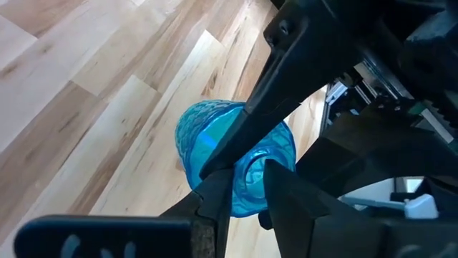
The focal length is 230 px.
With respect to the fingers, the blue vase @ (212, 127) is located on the left.
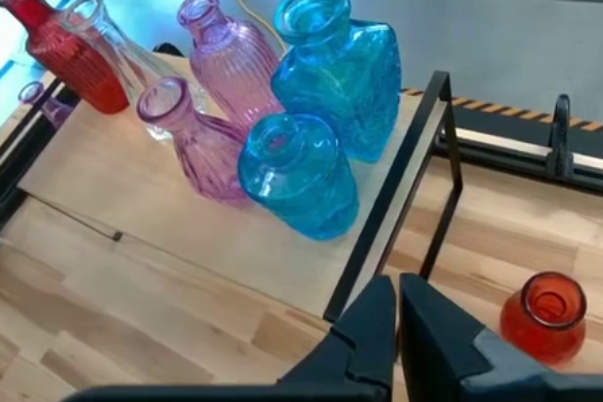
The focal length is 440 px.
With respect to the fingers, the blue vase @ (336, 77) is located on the left.
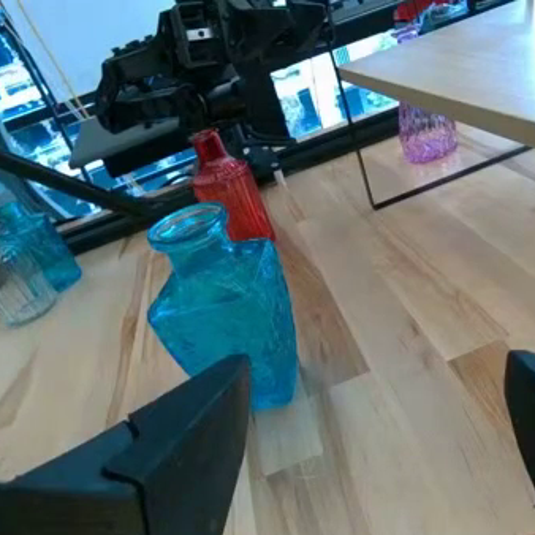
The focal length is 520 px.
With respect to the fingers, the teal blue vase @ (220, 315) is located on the left.
